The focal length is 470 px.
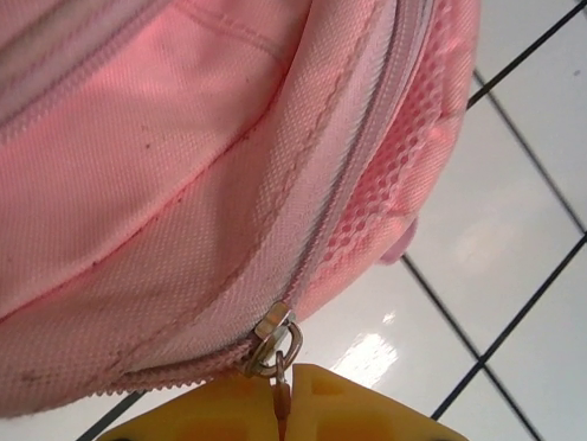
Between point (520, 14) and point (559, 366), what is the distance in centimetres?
19.4

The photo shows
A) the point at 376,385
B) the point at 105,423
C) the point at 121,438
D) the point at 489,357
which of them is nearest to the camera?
the point at 121,438

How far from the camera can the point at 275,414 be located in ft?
0.235

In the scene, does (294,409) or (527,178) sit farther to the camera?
(527,178)

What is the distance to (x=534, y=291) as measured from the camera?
248 mm

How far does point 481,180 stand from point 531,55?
86mm

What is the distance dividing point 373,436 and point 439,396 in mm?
167

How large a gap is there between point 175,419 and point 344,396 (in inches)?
1.08

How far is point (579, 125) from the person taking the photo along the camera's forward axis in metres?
0.275

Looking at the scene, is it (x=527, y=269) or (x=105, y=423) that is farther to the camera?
(x=527, y=269)

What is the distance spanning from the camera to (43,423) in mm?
161

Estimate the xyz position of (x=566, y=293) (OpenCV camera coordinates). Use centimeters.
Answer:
(14.6, 3.9, 25.6)

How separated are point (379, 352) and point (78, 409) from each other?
4.96 inches

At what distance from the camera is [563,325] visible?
25.3 centimetres

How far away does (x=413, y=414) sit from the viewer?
73 mm

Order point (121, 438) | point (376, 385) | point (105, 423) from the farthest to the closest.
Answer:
point (376, 385) > point (105, 423) > point (121, 438)

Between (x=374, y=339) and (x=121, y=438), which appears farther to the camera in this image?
(x=374, y=339)

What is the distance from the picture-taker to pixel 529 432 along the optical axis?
237 millimetres

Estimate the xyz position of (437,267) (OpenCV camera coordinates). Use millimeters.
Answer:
(69, 23, 229)

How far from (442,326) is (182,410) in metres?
0.178

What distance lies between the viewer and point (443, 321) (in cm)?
22.6

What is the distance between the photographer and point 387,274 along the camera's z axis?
0.219 metres

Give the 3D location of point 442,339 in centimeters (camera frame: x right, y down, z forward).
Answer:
(7.0, 5.6, 22.5)
